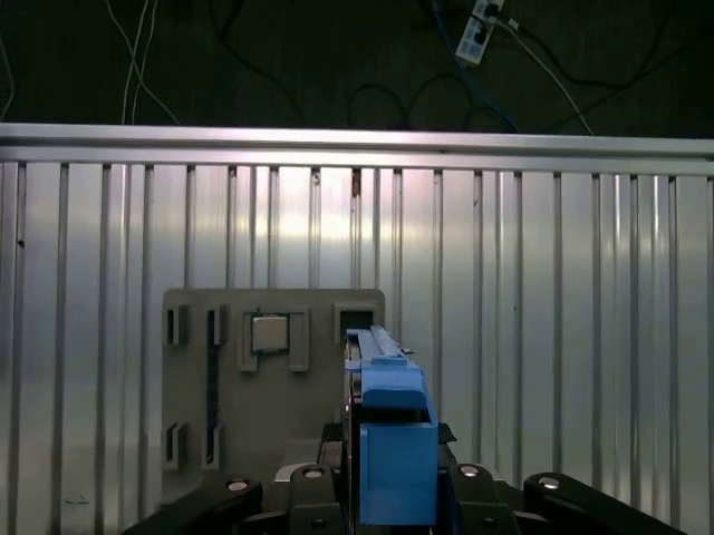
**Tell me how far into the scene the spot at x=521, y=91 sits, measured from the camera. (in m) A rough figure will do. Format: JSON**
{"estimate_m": 1.31}

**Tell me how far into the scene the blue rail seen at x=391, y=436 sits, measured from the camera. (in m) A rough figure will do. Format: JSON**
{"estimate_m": 0.12}

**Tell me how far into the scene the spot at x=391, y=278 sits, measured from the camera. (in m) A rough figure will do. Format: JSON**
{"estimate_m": 0.43}

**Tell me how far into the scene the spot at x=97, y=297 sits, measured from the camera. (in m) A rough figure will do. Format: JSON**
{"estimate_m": 0.42}

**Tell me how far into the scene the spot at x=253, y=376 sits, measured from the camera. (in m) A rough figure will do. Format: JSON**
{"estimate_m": 0.41}

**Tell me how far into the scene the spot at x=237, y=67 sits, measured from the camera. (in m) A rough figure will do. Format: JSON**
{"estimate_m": 1.27}

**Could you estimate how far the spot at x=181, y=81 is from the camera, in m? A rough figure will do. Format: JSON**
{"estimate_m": 1.27}

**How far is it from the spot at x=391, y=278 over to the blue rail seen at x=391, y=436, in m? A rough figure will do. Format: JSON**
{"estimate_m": 0.31}

